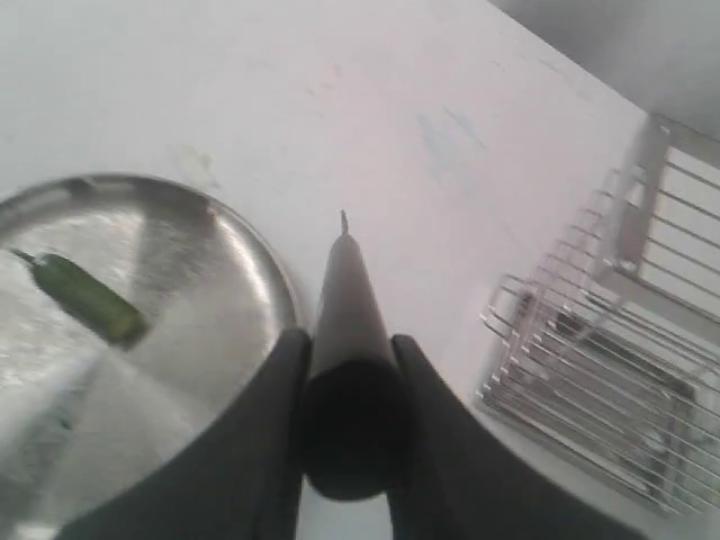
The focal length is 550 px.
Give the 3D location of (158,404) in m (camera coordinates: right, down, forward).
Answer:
(-0.132, 0.106, 0.366)

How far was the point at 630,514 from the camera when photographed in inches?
14.79

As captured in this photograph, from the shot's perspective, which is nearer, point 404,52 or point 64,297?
point 64,297

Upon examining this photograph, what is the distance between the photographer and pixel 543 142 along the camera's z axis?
0.55 metres

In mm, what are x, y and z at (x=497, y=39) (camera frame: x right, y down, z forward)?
(152, -222, 611)

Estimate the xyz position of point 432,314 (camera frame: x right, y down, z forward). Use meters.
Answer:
(0.058, 0.056, 0.434)

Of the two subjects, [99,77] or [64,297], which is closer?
[64,297]

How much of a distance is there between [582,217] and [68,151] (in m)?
0.45

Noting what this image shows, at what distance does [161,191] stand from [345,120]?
0.592 ft

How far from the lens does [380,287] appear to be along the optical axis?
1.445ft

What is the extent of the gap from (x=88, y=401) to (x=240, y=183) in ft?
0.66

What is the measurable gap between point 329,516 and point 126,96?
0.39 meters

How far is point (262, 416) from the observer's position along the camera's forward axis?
8.4 centimetres

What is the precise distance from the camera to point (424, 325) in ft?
1.41

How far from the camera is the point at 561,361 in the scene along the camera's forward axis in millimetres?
418

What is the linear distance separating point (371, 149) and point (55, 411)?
0.32 metres

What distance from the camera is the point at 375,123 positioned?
526mm

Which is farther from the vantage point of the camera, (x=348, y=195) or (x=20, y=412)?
(x=348, y=195)

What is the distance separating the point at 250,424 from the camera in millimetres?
82

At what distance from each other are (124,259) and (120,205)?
0.165ft

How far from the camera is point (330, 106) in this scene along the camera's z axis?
0.53 meters
